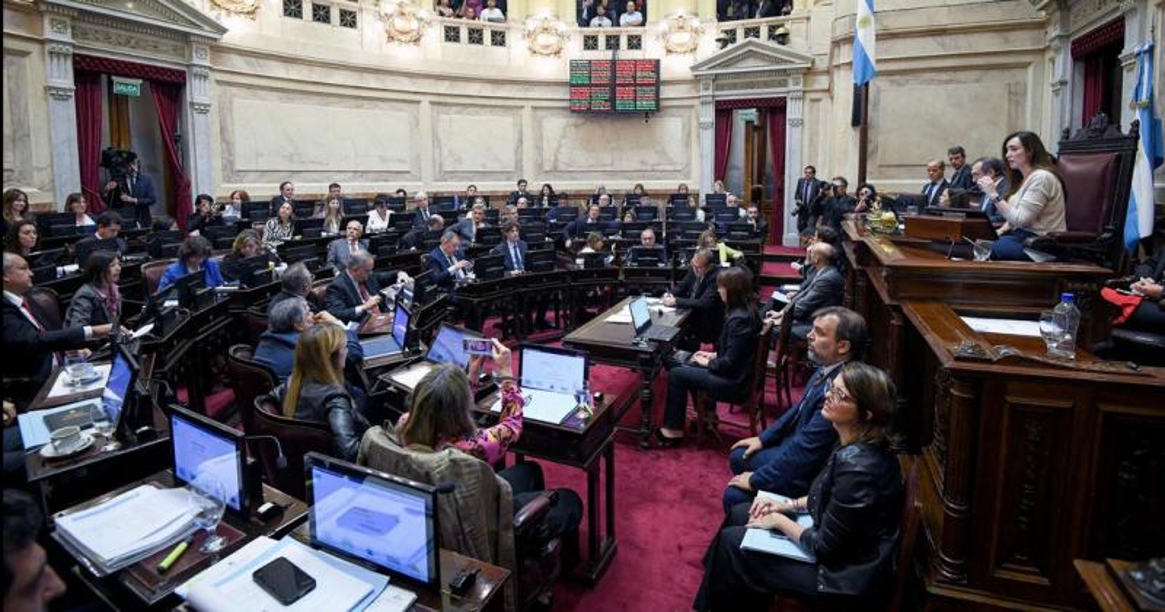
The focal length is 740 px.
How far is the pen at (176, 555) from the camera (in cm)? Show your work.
Edge pixels: (158, 571), (191, 538)
True size parallel to the image plane ~ 14.8 cm
Size in the image = sqrt((191 - 158)**2 + (571 - 538)**2) = 47 px
Depth = focal length * true size / size in the image = 740 * 14.8 / 47 = 233.0 cm
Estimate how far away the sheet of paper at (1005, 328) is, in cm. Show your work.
Edge pixels: (965, 324), (1040, 329)
True size parallel to the image plane ~ 32.7 cm
Size in the image = sqrt((1040 - 965)**2 + (329 - 324)**2) = 75 px
Depth = focal length * true size / size in the image = 740 * 32.7 / 75 = 322.6 cm
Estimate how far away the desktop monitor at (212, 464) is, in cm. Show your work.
Edge pixels: (170, 405), (243, 509)
True size parallel to the image plane ~ 44.4 cm
Size in the image = sqrt((243 - 170)**2 + (509 - 405)**2) = 127 px
Depth = focal length * true size / size in the image = 740 * 44.4 / 127 = 258.7 cm
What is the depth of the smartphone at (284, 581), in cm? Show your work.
Edge pixels: (263, 565), (304, 596)
True size parallel to the image plane ~ 14.8 cm
Size in the image = sqrt((304 - 263)**2 + (596 - 565)**2) = 51 px
Depth = focal length * true size / size in the image = 740 * 14.8 / 51 = 214.7 cm
